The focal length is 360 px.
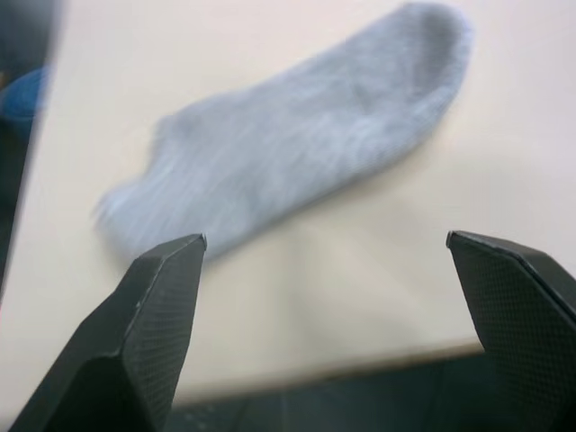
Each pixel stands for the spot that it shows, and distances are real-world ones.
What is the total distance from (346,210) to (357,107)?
2.15 inches

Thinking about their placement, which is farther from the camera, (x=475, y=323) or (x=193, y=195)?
(x=193, y=195)

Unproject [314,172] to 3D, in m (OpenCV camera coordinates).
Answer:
(0.012, -0.020, 0.165)

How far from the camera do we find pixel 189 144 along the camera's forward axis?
20.9 centimetres

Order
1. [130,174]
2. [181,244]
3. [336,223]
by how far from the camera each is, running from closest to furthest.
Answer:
[181,244] < [336,223] < [130,174]

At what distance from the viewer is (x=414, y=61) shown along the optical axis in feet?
0.574

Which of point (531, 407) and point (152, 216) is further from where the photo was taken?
point (152, 216)

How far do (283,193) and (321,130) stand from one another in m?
0.040

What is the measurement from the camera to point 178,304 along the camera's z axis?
77mm

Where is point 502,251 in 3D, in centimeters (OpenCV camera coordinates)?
(4.6, 0.8, 7.5)

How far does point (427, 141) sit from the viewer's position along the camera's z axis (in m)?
0.170

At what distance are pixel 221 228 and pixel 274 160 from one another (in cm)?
4.1

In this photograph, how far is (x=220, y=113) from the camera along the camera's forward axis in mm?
210

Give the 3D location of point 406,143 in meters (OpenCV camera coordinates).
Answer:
(0.054, -0.033, 0.161)

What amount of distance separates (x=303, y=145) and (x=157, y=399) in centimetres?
13.4

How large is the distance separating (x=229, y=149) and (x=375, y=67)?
88 mm

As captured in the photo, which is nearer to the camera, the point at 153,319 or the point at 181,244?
the point at 153,319

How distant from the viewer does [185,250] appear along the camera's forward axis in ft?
0.279

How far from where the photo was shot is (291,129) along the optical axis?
18.3cm

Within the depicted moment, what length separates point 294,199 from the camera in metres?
0.160

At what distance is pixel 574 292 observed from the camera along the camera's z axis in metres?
0.061

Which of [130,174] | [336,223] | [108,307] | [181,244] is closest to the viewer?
[108,307]

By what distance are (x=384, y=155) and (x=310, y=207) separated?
4.1 centimetres
